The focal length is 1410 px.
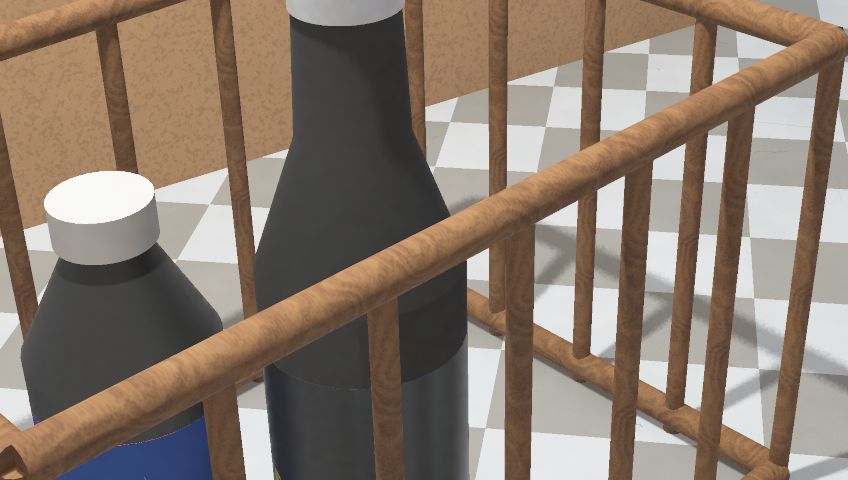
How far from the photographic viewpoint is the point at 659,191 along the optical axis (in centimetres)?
70.8

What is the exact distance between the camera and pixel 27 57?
654mm

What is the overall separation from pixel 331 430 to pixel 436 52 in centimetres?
42.7

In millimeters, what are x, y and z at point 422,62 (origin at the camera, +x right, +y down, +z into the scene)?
(-1, -73, 576)

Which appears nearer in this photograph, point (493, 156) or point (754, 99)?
point (754, 99)

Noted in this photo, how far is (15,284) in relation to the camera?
0.479 m

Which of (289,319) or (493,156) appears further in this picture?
(493,156)

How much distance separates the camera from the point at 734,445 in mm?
519

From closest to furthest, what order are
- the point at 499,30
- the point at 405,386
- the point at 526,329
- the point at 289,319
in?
1. the point at 289,319
2. the point at 526,329
3. the point at 405,386
4. the point at 499,30

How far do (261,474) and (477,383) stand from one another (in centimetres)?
9.9

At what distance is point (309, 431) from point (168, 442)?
0.042m

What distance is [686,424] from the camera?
533mm

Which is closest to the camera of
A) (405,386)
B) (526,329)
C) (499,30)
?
(526,329)

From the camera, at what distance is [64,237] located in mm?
381

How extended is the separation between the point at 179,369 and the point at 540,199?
105 millimetres

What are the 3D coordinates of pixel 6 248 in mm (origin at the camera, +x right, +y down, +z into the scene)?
(-140, 3, 472)

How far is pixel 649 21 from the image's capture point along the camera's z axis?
0.869 metres

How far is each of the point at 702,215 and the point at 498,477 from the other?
0.720 ft

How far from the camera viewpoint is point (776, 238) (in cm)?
66.6

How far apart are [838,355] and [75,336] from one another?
333 mm

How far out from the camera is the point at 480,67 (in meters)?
0.809

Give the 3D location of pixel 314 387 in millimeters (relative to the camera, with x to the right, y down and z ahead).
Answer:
(-30, 40, 385)

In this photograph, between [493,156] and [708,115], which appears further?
[493,156]
